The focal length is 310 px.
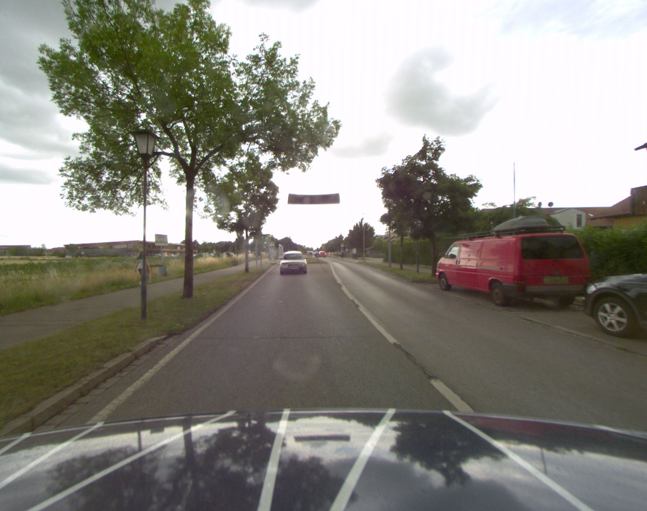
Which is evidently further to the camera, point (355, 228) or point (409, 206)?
point (355, 228)

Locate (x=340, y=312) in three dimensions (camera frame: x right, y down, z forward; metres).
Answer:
(0.40, 1.50, 8.38)

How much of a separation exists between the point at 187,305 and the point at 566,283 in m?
9.63

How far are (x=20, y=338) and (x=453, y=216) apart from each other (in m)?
15.4

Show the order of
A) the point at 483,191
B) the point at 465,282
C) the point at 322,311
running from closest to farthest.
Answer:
the point at 322,311
the point at 465,282
the point at 483,191

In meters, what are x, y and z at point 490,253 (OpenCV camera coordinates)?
(4.60, -0.07, 9.36)

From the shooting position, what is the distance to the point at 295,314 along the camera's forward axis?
814 cm

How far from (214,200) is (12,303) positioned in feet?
23.1

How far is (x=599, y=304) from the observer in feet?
19.9

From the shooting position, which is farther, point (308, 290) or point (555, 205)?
point (555, 205)

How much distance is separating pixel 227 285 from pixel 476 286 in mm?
9992

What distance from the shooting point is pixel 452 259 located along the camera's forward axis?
11740 mm

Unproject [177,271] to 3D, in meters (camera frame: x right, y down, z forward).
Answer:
(-9.86, 1.07, 19.82)

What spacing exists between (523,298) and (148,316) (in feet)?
29.8

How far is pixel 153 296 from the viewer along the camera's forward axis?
37.7ft

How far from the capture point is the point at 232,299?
408 inches

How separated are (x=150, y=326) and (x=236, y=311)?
7.84 ft

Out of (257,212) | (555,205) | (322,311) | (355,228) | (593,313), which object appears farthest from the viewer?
(555,205)

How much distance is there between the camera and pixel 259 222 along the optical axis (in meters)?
18.8

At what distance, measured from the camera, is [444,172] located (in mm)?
15290

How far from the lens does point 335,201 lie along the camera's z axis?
2652cm

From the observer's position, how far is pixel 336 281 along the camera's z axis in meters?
16.4

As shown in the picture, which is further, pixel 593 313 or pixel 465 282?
pixel 465 282
